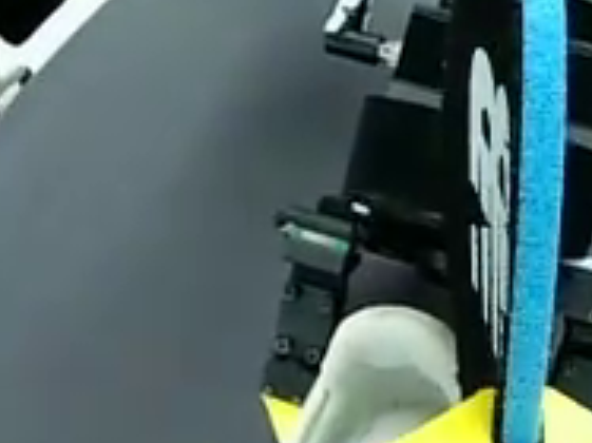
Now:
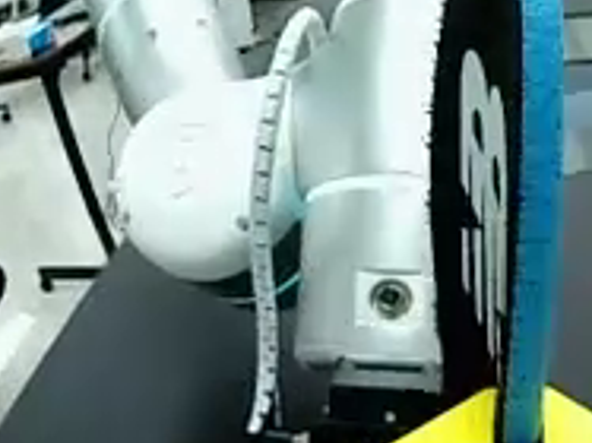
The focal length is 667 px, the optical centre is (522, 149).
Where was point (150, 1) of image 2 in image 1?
out of view
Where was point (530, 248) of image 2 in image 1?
moved
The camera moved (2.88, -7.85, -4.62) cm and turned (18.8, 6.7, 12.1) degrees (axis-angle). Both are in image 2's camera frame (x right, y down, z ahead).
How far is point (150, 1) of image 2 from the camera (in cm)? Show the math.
Same point in image 1: out of view, so can't triangulate
Depth by eye ≈ 41.2 cm
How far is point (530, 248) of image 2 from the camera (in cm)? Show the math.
Same point in image 1: it moved, so can't triangulate
Depth by eye ≈ 8.9 cm
